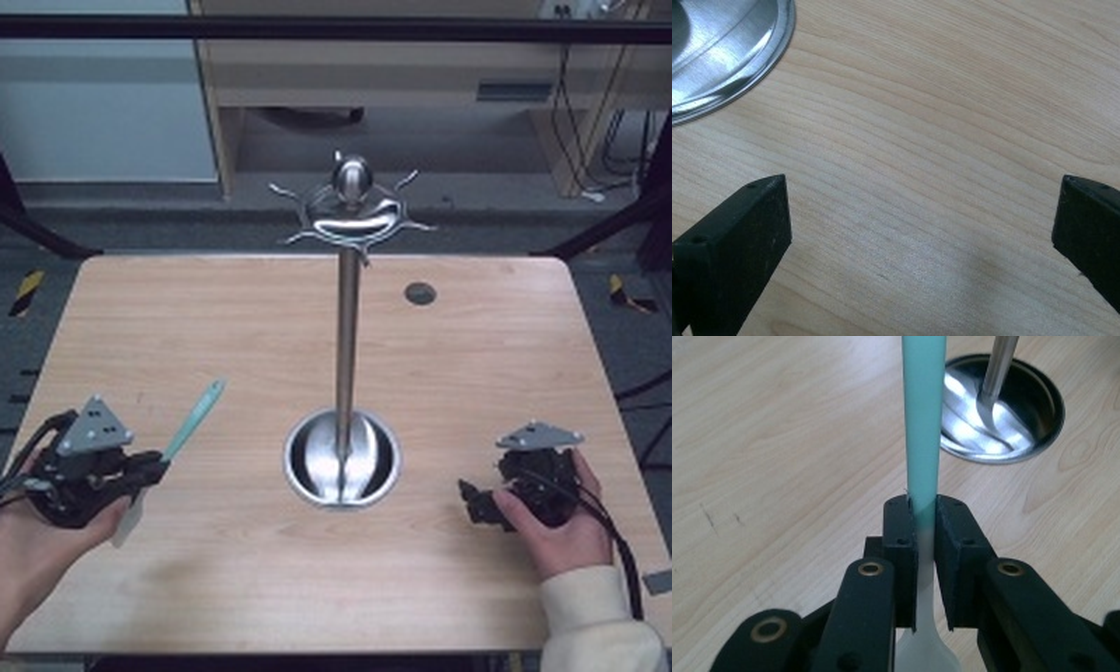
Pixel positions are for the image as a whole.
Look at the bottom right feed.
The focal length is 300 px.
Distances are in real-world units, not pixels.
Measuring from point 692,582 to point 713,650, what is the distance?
5.8 centimetres

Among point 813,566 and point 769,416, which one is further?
point 769,416

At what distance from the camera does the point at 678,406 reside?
0.33m

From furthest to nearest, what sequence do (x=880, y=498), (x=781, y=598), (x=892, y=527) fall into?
(x=880, y=498) > (x=781, y=598) > (x=892, y=527)

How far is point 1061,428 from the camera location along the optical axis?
0.29m

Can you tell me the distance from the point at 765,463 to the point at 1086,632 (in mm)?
295

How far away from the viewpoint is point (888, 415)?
310 mm

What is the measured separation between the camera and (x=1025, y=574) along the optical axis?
0.07 m

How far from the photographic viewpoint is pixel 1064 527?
0.25 meters

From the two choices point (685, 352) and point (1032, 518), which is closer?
point (1032, 518)

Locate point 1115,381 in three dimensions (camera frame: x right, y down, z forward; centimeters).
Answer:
(22.7, -12.7, 31.5)

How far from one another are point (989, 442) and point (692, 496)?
28.2 centimetres

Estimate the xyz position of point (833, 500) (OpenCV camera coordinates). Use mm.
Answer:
(-56, -3, 270)

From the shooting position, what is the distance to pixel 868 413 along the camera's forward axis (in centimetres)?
31.3

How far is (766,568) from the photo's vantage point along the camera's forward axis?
0.805 ft

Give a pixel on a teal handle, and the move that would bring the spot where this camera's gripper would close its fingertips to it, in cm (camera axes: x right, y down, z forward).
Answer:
[924,420], offset (0.0, -3.0, -3.1)

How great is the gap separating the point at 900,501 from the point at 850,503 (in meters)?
0.17

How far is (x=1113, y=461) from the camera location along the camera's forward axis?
10.76 inches
